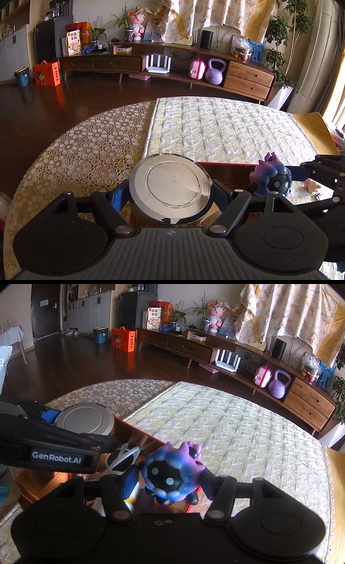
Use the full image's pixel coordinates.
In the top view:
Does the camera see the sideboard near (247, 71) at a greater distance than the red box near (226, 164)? Yep
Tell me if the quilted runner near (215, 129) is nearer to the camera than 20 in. Yep
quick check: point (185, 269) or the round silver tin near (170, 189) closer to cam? Point (185, 269)
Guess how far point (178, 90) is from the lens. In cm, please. 168.3 cm
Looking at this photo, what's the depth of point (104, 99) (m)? 1.385 m
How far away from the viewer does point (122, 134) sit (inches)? 12.7 in
